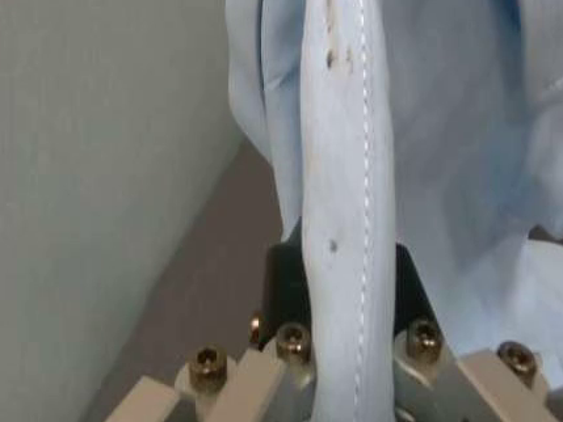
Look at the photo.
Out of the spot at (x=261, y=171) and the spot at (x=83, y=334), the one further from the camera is the spot at (x=261, y=171).
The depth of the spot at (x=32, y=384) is 46.7 cm.
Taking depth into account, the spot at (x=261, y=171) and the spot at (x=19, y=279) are 34.9 cm apart.
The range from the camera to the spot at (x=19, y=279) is 44.1 cm.
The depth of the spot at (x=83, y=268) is 50.4 cm.
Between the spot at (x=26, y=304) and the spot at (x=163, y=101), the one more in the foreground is the spot at (x=26, y=304).
